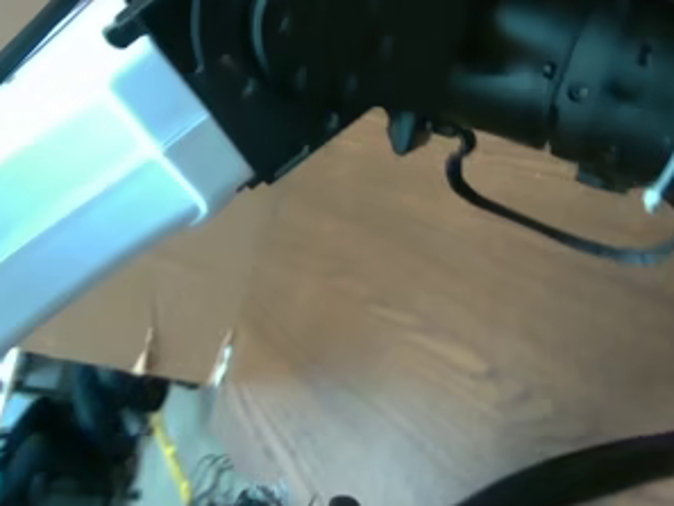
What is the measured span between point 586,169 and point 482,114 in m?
0.037

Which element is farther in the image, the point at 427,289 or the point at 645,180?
the point at 427,289

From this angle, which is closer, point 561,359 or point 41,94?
point 41,94

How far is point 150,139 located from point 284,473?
24.11 inches

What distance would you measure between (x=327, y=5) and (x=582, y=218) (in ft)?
1.145

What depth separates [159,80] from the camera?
0.180 m

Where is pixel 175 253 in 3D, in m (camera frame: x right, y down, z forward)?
(-0.197, 0.000, 0.897)

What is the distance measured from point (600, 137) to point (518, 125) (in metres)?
0.023

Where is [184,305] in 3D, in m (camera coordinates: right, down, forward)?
(-0.191, 0.065, 0.919)

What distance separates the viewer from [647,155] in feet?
0.683

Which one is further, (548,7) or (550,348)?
(550,348)

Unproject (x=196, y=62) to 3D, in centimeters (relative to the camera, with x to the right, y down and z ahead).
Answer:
(-3.5, -4.7, 18.1)

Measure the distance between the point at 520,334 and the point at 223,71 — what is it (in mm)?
375

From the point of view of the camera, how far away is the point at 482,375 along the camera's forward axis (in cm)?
53.1

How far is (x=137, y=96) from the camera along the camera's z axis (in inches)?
7.10

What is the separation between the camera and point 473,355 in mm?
545

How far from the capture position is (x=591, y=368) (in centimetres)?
45.0

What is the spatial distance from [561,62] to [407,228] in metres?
0.462

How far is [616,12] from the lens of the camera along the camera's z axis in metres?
0.202

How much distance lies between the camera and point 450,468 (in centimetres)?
53.4

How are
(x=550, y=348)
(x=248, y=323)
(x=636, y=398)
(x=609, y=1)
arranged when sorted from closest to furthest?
(x=609, y=1) < (x=636, y=398) < (x=550, y=348) < (x=248, y=323)

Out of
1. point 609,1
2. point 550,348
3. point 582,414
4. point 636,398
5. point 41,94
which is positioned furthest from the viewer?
point 550,348

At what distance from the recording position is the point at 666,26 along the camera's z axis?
0.199 m
